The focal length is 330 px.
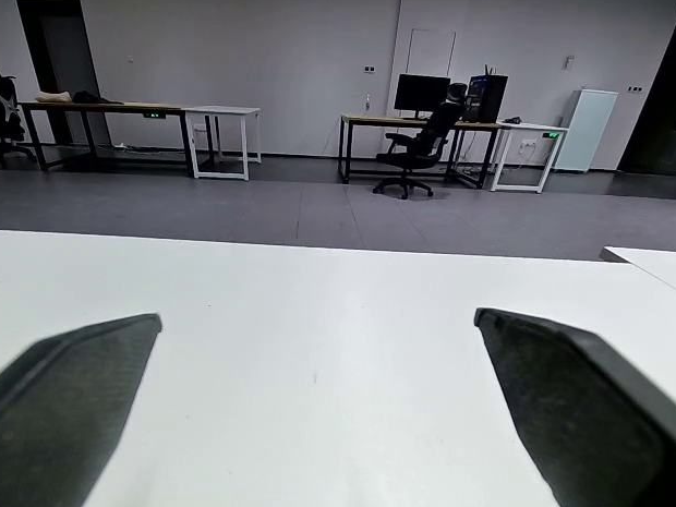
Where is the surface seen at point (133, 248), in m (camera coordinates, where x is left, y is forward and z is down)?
(0.216, 0.347, -0.005)

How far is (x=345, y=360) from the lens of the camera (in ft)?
0.725

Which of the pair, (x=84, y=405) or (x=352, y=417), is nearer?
(x=84, y=405)

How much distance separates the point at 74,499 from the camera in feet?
0.186

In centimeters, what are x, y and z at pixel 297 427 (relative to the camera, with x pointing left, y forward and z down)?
(2.2, 17.3, 9.5)

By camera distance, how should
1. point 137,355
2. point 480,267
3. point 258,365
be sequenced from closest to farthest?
point 137,355, point 258,365, point 480,267

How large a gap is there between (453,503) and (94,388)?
0.512 feet

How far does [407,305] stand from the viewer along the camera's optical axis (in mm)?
285

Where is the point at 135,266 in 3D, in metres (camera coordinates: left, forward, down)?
(0.195, 0.314, 0.013)

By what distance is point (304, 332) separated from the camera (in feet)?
0.801

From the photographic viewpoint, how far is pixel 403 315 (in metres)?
0.271

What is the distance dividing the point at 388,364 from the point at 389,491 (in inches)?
3.19

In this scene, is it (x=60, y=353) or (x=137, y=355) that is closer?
(x=60, y=353)

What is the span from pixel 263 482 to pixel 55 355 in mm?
126

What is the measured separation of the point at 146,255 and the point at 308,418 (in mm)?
252

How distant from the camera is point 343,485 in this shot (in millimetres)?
148

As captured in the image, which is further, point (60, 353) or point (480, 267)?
point (480, 267)

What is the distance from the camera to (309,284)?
305 mm

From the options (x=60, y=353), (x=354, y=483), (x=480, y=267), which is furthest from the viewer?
(x=480, y=267)

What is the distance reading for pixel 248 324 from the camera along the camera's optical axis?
0.248 meters

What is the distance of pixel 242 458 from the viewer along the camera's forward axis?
156 millimetres

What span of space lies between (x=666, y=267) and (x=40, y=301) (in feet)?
2.118

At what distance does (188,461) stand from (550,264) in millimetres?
402
